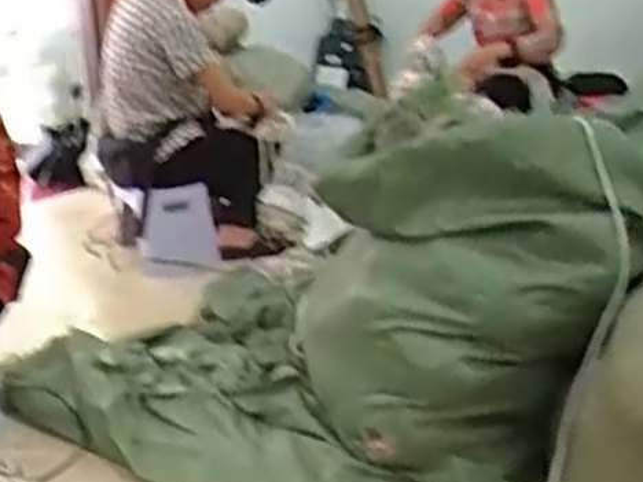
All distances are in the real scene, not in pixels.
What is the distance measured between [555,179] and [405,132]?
0.954 ft

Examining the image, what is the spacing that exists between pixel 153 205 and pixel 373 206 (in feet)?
4.46

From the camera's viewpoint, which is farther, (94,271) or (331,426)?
(94,271)

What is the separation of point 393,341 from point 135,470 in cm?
56.4

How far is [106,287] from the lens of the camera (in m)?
2.75

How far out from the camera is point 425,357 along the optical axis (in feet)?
4.74

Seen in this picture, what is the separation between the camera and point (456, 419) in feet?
4.75

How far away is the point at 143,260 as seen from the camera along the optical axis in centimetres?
265.8

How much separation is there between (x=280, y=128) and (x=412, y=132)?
4.241ft

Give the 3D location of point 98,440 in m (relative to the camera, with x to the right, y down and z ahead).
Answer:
(-0.434, 0.387, 1.675)

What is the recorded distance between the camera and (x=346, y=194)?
156.9cm

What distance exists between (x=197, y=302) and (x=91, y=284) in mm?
771

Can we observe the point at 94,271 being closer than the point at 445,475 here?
No

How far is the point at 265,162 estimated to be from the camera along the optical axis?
2830mm

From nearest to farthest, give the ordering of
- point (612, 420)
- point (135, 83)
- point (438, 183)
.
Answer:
1. point (612, 420)
2. point (438, 183)
3. point (135, 83)

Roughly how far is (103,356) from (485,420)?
928mm

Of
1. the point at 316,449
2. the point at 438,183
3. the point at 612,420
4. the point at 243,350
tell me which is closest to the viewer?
the point at 612,420

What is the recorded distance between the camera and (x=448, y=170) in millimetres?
1372

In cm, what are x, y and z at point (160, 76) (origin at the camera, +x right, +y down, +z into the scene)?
(-47.3, -48.2, 255.2)

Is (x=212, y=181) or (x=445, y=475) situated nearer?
(x=445, y=475)

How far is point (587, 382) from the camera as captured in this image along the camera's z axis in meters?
1.28

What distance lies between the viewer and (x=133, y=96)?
2580 millimetres

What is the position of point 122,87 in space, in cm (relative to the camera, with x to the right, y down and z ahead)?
(-59.3, -46.0, 259.9)
